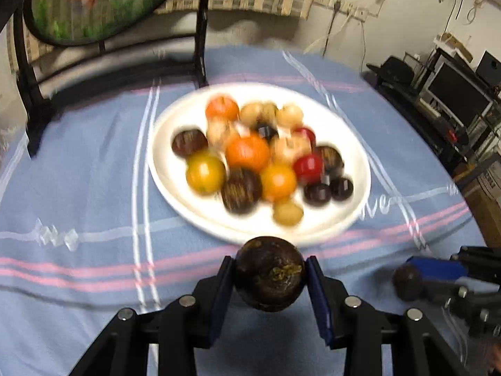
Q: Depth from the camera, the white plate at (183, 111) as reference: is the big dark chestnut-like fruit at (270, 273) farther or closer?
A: Closer
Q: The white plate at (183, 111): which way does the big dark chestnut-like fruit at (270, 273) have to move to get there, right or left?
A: Left
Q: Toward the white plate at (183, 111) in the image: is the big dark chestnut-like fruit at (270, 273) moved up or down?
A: Up
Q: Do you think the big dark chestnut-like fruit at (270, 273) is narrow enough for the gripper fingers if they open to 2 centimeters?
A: No
